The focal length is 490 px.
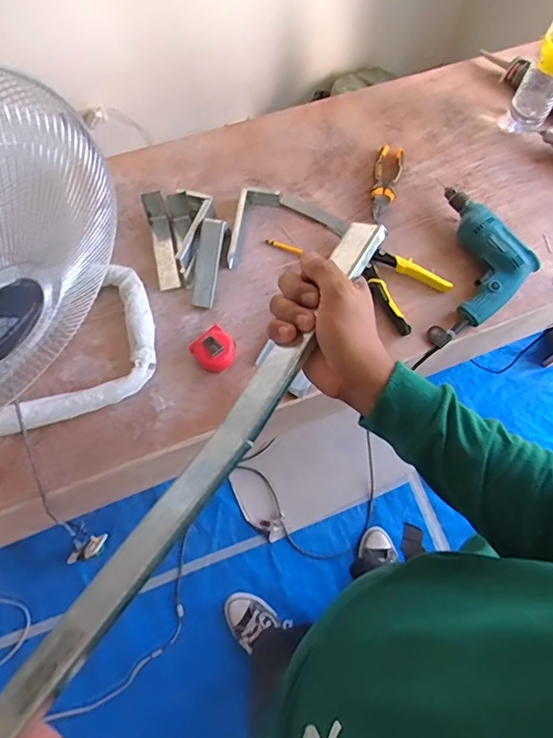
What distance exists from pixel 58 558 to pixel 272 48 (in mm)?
1690

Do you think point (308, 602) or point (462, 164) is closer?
point (462, 164)

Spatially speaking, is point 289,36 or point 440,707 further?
point 289,36

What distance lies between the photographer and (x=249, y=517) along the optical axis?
138.1 centimetres

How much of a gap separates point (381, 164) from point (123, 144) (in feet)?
3.402

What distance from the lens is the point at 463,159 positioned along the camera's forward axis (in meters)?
0.921

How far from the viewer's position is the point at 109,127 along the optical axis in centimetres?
153.1

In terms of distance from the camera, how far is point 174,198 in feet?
2.820

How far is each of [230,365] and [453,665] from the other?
0.548 metres

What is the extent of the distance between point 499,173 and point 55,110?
808 mm

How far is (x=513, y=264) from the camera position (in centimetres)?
80.0

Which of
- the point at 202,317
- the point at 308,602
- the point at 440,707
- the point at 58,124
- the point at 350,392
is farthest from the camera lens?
the point at 308,602

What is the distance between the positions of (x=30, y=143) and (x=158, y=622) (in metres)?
1.198

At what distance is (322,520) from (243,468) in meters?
0.261

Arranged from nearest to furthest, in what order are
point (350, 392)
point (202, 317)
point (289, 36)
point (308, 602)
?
point (350, 392), point (202, 317), point (308, 602), point (289, 36)

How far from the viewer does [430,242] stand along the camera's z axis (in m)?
0.874

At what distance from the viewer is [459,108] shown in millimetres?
968

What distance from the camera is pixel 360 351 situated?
403 mm

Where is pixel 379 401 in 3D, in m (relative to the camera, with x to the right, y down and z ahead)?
(0.087, 0.027, 0.410)

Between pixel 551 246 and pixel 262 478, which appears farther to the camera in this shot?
pixel 262 478

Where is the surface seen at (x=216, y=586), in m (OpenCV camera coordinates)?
(-0.157, 0.575, 1.350)

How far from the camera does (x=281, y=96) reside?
5.744 feet

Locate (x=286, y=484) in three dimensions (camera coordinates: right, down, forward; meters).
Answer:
(0.030, 0.324, 1.411)
